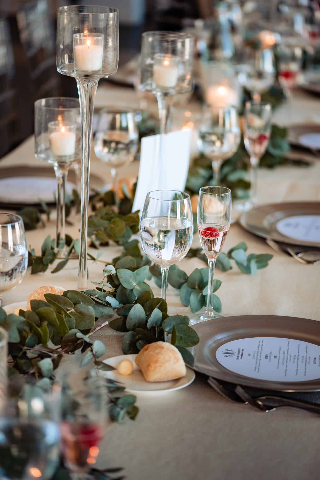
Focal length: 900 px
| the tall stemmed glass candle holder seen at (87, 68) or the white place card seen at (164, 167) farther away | the white place card |
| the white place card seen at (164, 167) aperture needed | 0.1 metres |
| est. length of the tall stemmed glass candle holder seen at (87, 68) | 0.5 metres |
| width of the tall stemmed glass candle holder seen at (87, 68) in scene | 0.1 metres |
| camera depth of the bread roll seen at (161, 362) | 1.3 metres |
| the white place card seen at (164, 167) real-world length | 0.2 metres |
